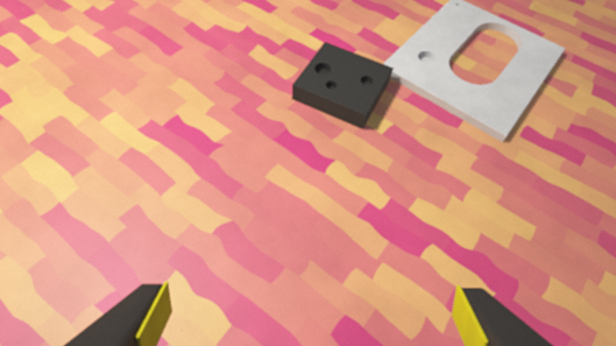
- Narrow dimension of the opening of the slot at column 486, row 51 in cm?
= 4.7
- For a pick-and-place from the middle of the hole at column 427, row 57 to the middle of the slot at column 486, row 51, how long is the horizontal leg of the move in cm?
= 6.2
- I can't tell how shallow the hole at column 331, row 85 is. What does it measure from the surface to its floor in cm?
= 0.6
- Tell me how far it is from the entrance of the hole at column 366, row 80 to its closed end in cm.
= 0.6
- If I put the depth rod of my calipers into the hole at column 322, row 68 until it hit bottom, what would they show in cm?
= 0.7
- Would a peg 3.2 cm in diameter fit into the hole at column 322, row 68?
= Nope.
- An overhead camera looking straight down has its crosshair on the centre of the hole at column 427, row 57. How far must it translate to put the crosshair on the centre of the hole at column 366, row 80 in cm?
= 7.8
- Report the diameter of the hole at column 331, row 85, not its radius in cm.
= 1.0
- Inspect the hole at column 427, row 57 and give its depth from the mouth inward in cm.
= 0.7
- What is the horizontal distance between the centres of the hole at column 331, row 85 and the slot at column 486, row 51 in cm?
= 16.9
